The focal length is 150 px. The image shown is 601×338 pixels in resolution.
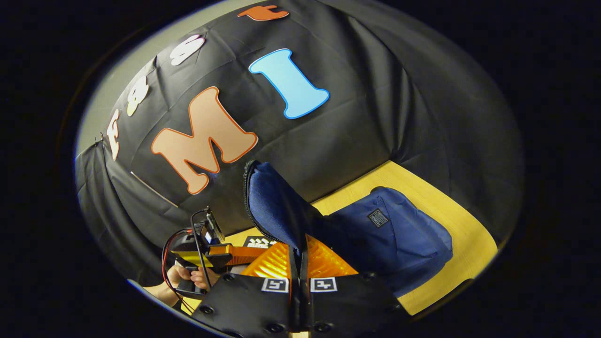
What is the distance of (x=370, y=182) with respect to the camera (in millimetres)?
500

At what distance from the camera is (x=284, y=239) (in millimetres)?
107

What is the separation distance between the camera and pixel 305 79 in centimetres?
35.9

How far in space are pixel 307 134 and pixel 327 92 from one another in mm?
160

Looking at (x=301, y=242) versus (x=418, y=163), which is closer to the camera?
(x=301, y=242)

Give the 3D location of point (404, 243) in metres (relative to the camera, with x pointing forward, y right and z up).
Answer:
(0.204, 0.198, -0.152)

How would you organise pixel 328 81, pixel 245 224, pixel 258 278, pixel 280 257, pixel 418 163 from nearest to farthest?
1. pixel 258 278
2. pixel 280 257
3. pixel 328 81
4. pixel 418 163
5. pixel 245 224

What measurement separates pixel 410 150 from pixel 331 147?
344 millimetres

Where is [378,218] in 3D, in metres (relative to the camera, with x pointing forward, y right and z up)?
(0.284, 0.172, -0.114)

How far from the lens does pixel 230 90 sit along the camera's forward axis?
35.3 centimetres

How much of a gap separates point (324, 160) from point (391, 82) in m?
0.400

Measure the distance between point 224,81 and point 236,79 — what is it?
41 millimetres

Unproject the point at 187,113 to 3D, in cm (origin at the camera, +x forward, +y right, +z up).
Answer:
(35.3, -36.8, 22.0)

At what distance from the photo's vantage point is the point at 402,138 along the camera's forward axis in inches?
18.28

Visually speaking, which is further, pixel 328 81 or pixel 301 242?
pixel 328 81

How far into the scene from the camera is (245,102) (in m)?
0.377

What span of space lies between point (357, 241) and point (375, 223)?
6.1 centimetres

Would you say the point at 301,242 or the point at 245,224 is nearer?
the point at 301,242

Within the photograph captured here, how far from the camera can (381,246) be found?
22.8 centimetres

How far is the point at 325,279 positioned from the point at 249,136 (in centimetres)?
44.3

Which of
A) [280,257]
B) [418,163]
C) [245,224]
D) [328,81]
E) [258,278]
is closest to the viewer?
[258,278]

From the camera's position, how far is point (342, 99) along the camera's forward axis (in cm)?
39.5

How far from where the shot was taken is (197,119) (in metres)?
0.370
